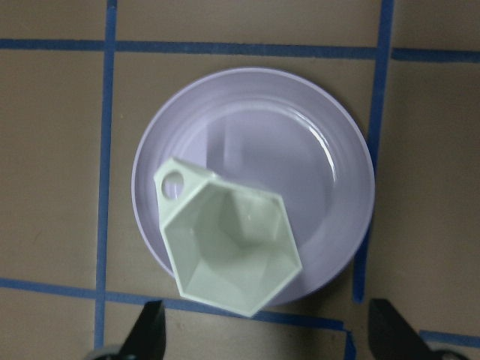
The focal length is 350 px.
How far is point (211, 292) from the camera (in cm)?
23.3
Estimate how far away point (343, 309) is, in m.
0.304
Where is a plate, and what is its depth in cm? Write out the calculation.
Position in the image: (262, 127)
Opposite edges: (138, 146), (371, 216)
Apparent span = sqrt((371 - 138)**2 + (216 - 146)**2) = 243 px
True span ~ 19.9 cm
Depth = focal length * true span / apparent span = 350 * 19.9 / 243 = 28.7 cm
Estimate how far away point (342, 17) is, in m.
0.285
